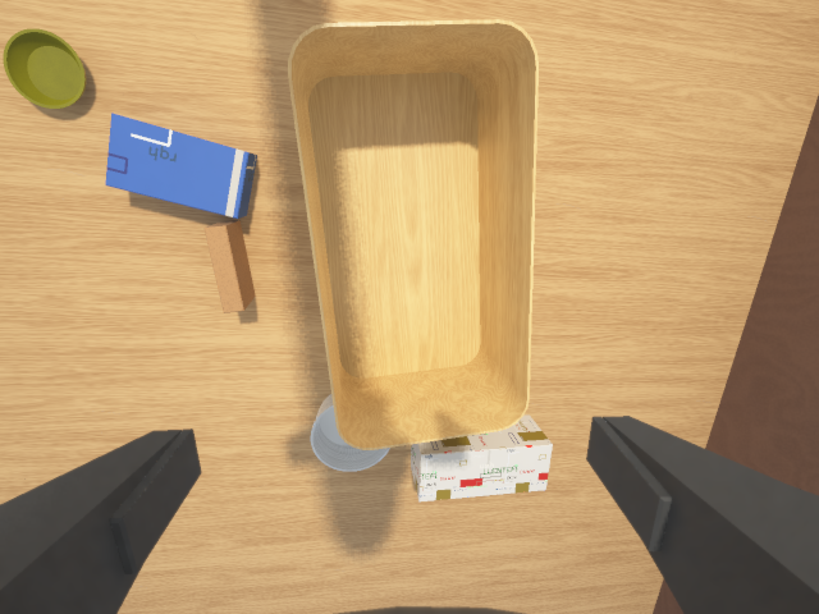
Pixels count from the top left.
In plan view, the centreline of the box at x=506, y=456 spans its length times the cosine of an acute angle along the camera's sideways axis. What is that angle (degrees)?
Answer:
1
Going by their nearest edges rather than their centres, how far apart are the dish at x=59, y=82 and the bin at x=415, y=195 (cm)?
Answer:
16
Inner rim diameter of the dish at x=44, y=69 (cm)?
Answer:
5
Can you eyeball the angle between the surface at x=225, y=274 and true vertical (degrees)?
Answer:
90
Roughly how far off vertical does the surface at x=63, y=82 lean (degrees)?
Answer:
90
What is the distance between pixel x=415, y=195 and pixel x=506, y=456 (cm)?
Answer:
27
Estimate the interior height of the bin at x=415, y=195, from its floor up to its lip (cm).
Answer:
12
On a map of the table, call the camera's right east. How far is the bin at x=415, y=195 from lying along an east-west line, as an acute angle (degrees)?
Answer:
86
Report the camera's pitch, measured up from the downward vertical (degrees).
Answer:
19
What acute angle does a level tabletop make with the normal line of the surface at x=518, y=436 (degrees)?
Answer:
0
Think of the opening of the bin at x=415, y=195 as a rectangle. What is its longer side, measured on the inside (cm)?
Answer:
28
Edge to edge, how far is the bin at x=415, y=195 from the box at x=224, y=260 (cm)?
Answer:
7
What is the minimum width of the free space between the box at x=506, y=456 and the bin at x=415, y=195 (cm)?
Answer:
6
